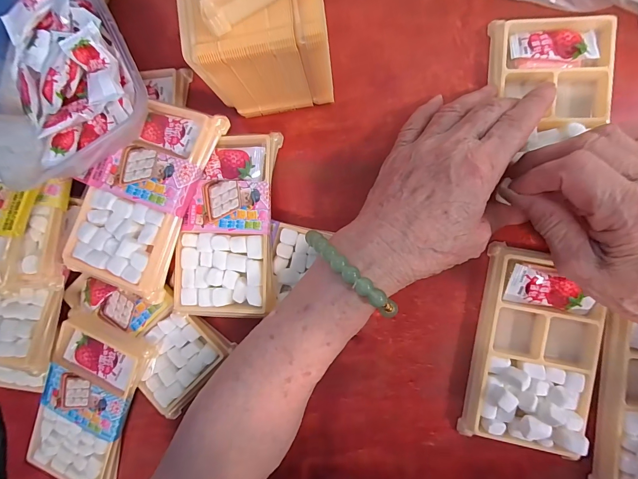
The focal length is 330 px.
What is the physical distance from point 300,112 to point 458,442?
27.5 centimetres

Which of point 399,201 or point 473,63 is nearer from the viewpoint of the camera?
point 399,201

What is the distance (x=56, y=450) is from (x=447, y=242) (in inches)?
13.08

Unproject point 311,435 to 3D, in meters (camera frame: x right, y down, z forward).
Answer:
(-0.006, 0.150, 0.250)

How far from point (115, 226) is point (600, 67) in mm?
349

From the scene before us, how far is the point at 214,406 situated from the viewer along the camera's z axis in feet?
0.658

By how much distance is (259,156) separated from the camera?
24.0 cm

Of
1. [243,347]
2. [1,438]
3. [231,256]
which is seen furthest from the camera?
[1,438]

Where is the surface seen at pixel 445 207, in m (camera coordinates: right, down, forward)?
(0.069, -0.018, 0.182)

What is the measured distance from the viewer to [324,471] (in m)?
0.250

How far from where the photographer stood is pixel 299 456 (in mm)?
248

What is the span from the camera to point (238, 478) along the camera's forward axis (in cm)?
18.9

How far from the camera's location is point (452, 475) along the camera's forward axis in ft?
0.783

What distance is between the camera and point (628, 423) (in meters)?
0.216

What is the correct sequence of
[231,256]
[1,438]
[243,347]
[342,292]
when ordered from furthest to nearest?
1. [1,438]
2. [231,256]
3. [243,347]
4. [342,292]

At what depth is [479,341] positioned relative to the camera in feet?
0.770

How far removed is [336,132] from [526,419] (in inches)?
9.37

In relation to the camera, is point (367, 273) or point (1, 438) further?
point (1, 438)

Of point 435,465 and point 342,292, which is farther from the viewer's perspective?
point 435,465

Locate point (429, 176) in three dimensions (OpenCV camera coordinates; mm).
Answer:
(64, -36, 191)

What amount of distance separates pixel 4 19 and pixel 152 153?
0.537ft

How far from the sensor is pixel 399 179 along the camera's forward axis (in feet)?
0.667

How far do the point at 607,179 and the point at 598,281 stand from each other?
57mm
